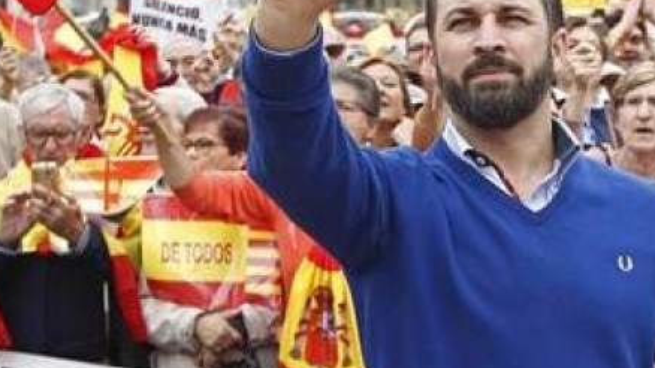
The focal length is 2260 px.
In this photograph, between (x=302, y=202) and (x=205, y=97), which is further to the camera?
(x=205, y=97)

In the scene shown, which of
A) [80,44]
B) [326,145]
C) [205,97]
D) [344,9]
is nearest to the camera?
[326,145]

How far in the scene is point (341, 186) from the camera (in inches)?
137

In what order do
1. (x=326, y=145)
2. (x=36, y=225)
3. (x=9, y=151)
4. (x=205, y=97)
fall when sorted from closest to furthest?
(x=326, y=145) → (x=36, y=225) → (x=9, y=151) → (x=205, y=97)

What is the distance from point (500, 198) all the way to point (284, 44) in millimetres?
485

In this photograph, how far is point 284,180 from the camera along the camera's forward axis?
344 centimetres

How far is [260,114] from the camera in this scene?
337cm

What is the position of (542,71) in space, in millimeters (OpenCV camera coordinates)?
(338, -178, 3556)

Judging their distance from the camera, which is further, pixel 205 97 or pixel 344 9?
pixel 344 9

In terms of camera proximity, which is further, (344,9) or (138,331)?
(344,9)

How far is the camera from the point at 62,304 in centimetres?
749

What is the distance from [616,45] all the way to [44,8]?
3.96 m

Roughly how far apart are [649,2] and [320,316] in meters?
3.44

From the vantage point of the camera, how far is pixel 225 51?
42.2 ft

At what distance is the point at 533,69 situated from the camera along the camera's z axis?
3533mm

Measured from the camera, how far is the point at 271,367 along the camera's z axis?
290 inches

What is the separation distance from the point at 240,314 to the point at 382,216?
12.3 ft

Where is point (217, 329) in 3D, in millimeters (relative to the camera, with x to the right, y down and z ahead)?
(-350, 465, 7242)

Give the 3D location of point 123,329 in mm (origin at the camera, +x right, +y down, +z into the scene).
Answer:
(-684, 488, 7616)

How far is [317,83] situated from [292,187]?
17 centimetres

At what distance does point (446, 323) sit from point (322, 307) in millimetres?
3455

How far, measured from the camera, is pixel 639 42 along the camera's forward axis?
10.8 meters

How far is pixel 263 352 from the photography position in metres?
7.34
